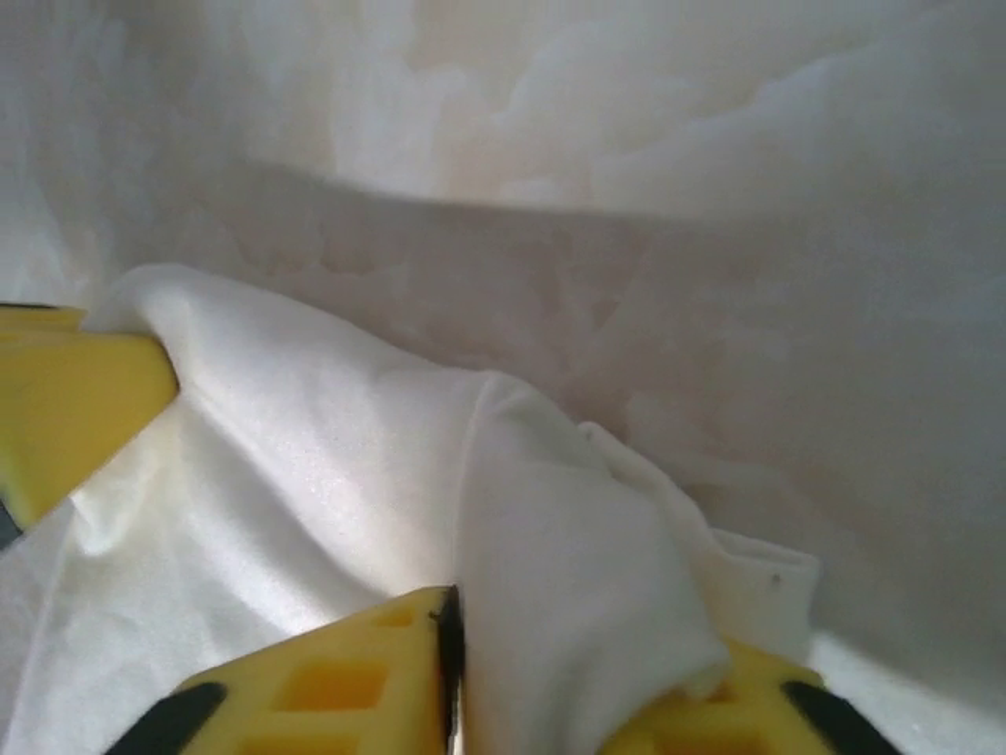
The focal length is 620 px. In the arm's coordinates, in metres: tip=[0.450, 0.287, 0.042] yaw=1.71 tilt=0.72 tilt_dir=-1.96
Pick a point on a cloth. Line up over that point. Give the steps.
Cloth: at (326, 472)
Going straight down, the gripper lands at: (595, 559)
Gap right in the image ≈ -0.053 m
Gap up in the image ≈ 0.013 m
Image right, in the arm's axes = (cos(yaw), sin(yaw)) = (cos(1.71), sin(1.71)) = (-0.139, 0.990)
Image up, in the arm's axes = (-sin(yaw), cos(yaw)) = (-0.990, -0.139)
Move = gap right * image right + gap up * image up = -0.053 * (-0.139, 0.990) + 0.013 * (-0.990, -0.139) = (-0.006, -0.054) m
Target = tip + move = (0.450, 0.287) + (-0.006, -0.054) = (0.444, 0.233) m
Length of the move = sqrt((-0.006)^2 + (-0.054)^2) = 0.054 m
Lined up before the move (within 0.02 m)? 0.054 >= 0.02, so no
